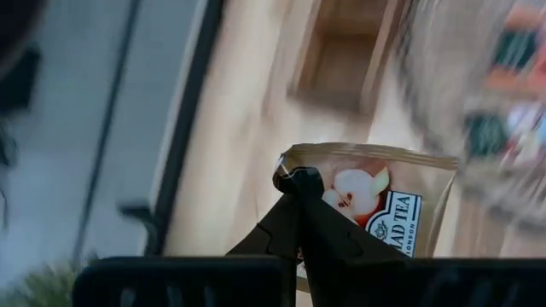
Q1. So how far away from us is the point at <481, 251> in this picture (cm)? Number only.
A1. 24.0

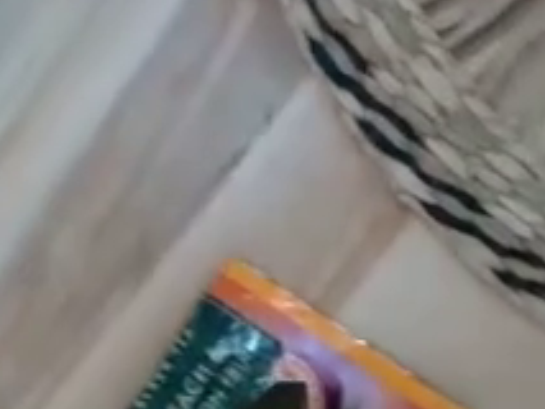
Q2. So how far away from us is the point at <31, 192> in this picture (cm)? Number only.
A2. 22.2

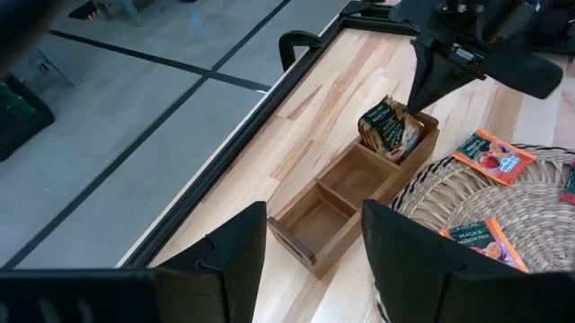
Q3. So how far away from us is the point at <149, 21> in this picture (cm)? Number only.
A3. 286.8

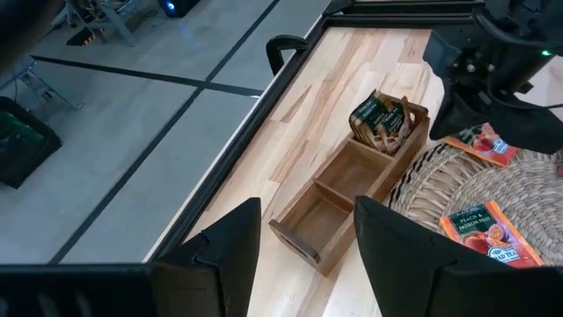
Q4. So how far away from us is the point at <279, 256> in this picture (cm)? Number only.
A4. 36.7

